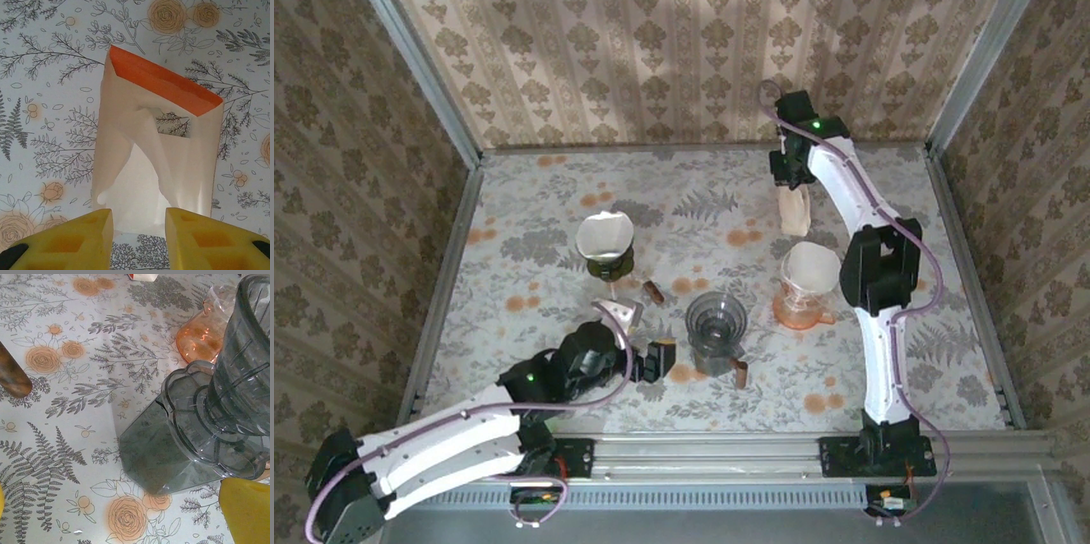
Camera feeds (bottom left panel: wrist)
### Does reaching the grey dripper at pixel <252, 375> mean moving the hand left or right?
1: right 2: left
1

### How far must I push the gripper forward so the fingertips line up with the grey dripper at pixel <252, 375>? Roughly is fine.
2 cm

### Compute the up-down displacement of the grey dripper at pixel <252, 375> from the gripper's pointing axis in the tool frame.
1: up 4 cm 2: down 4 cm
1

